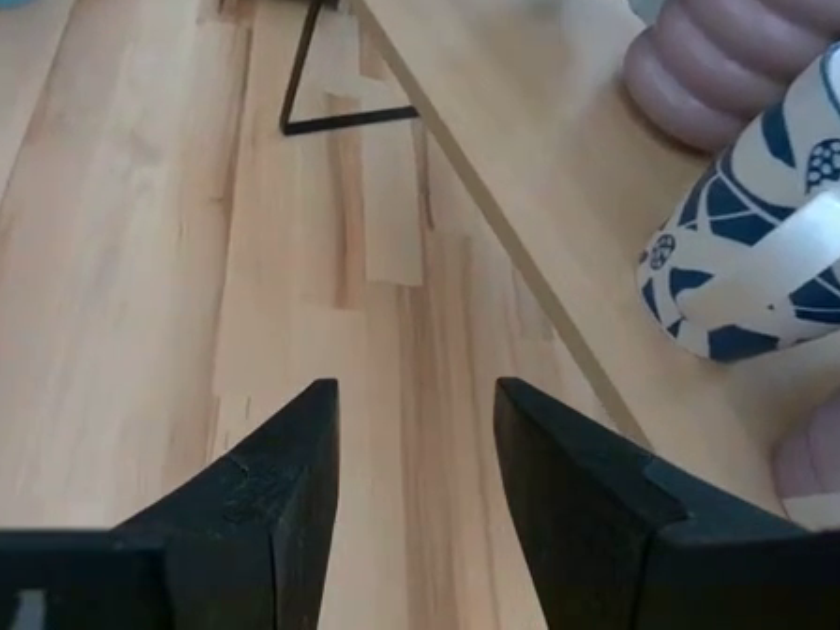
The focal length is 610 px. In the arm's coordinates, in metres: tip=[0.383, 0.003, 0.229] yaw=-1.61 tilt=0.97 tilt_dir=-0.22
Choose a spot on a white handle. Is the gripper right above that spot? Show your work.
White handle: pixel (824, 229)
Going straight down, the gripper lands at: (261, 592)
Gap right in the picture ≈ 0.124 m
Gap up in the picture ≈ 0.068 m
Picture right, in the arm's axes = (cos(yaw), sin(yaw)) = (cos(-1.61), sin(-1.61)) = (-0.039, -0.999)
Picture up, in the arm's axes = (-sin(yaw), cos(yaw)) = (0.999, -0.039)
Move = gap right × picture right + gap up × picture up = 0.124 × (-0.039, -0.999) + 0.068 × (0.999, -0.039) = (0.063, -0.127) m
Target = tip + move = (0.383, 0.003) + (0.063, -0.127) = (0.446, -0.124) m
Length of the move = √(0.063² + (-0.127)²) = 0.142 m
Lined up (within 0.02 m)? 0.142 ≥ 0.02, so no
